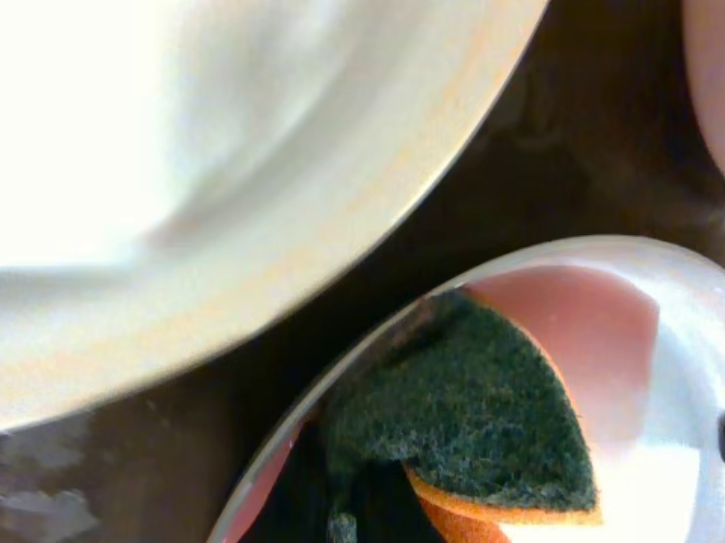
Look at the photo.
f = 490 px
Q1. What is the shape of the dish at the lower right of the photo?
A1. Round

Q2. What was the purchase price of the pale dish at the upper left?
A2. The photo cannot show what the dish cost.

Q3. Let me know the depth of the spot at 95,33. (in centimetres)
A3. Around 7.2 cm.

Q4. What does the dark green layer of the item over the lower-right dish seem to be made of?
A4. Coarse scouring fibre

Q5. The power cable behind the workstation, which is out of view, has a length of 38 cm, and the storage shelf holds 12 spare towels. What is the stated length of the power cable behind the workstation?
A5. 38 cm

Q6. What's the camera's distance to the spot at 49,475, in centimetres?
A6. I'd say 8.7 cm.

